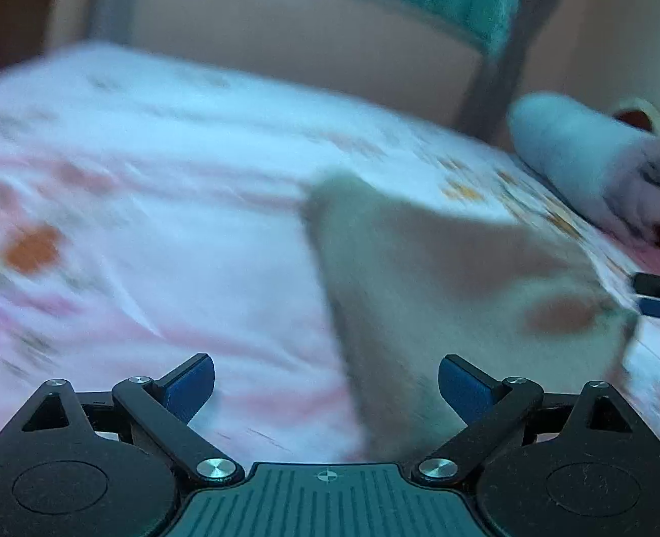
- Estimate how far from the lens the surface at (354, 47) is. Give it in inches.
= 51.2
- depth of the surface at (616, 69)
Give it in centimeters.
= 110.8
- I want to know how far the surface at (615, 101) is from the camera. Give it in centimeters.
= 113.3
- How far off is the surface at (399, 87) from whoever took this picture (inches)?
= 56.0
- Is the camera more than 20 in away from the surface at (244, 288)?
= No
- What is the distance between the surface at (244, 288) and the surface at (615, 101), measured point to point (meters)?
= 1.688
